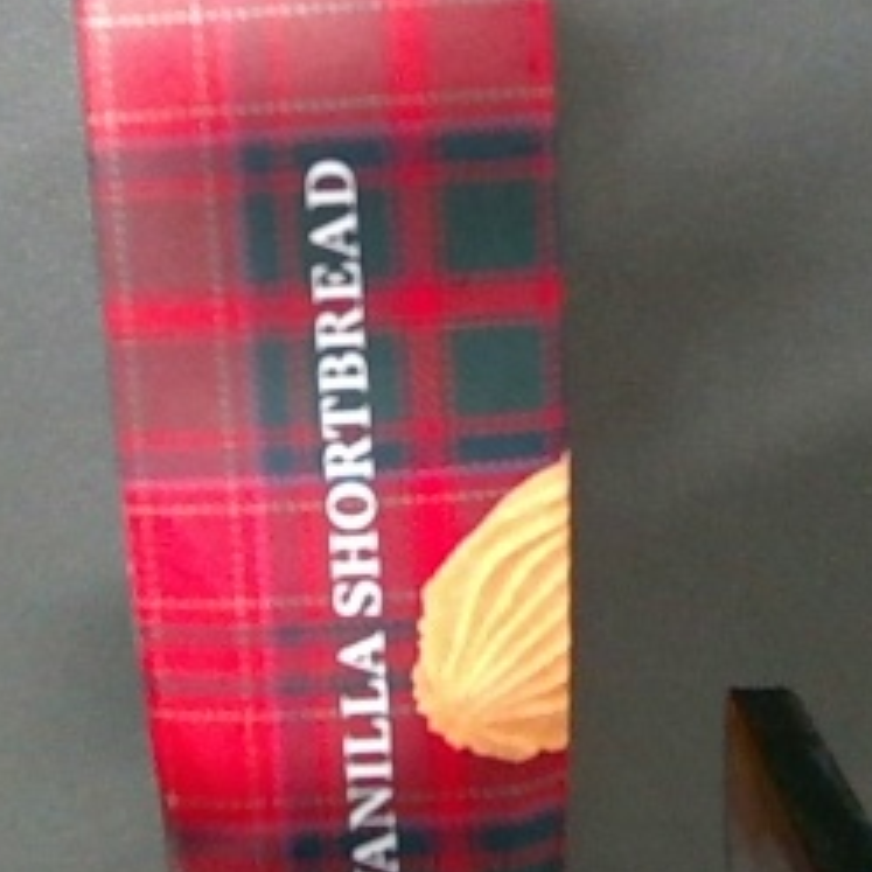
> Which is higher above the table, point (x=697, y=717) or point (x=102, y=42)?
Point (x=102, y=42) is higher.
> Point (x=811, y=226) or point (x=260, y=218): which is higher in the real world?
Point (x=260, y=218) is higher.
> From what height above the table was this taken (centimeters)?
It's 21.4 cm up.
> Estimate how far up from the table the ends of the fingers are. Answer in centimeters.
I'd estimate 5.9 cm.
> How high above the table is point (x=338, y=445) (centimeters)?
Its height is 9.3 cm.
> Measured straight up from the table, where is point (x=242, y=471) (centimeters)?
Its height is 9.4 cm.
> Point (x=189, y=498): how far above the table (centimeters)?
Its height is 9.4 cm.
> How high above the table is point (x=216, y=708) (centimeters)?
Its height is 9.5 cm.
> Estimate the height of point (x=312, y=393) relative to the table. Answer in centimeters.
Its height is 9.3 cm.
